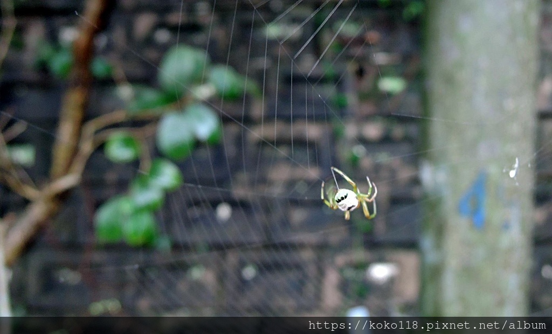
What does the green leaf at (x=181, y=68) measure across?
around 5.0 cm
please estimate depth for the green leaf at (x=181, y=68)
around 62.2 cm
